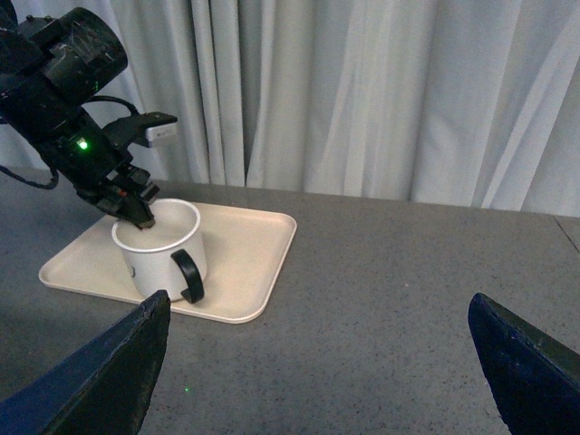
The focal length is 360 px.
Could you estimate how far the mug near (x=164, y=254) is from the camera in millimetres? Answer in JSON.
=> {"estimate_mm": 379}
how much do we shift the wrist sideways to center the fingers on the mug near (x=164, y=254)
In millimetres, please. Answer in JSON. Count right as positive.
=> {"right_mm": -141}
